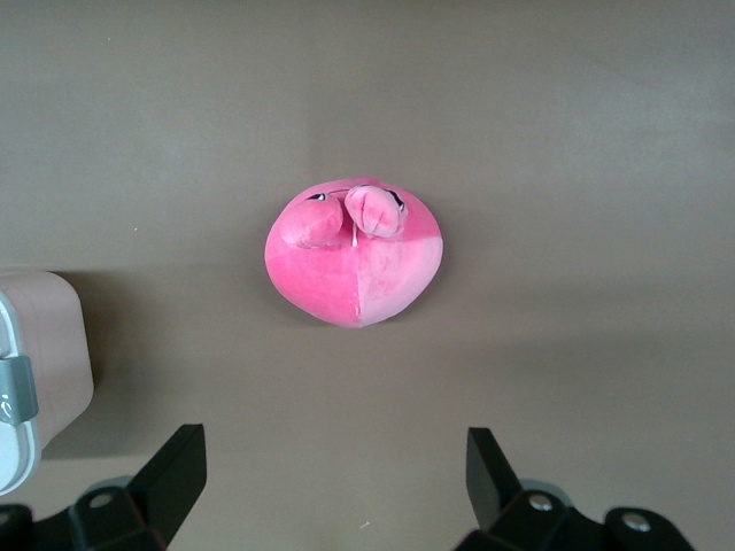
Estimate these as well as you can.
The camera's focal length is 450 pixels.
- nearer item, pixel [526, 528] vs pixel [570, 133]: Pixel [526, 528].
- est. distance pixel [377, 176] to pixel [248, 524]: 508 mm.
- front-most of pixel [248, 524], pixel [419, 226]: Pixel [419, 226].
- depth of pixel [15, 343]: 423 mm.
- pixel [544, 180] distance from lens: 529 mm.
- pixel [377, 176] depth: 532 mm.
